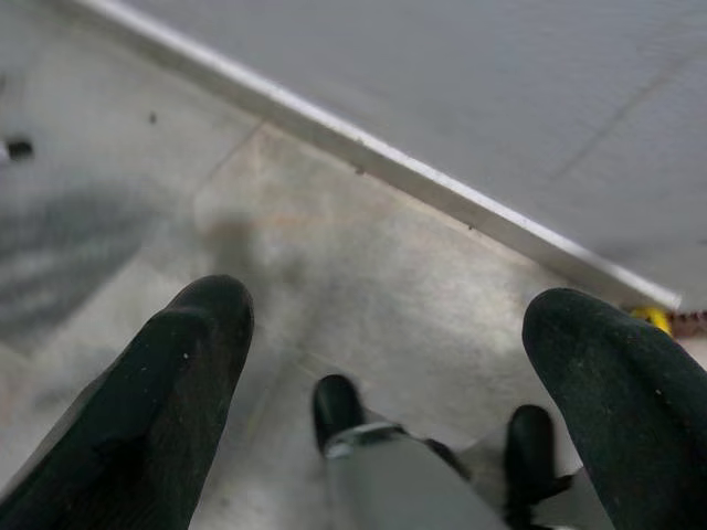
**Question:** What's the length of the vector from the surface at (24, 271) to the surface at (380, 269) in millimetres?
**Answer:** roughly 538 mm

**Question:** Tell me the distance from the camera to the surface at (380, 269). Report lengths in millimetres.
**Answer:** roughly 702 mm

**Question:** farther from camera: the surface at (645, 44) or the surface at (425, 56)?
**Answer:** the surface at (425, 56)

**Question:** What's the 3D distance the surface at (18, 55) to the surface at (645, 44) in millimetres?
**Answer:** roughly 972 mm

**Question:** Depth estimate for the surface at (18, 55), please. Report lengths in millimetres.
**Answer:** roughly 802 mm

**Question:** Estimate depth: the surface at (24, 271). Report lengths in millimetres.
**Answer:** roughly 674 mm

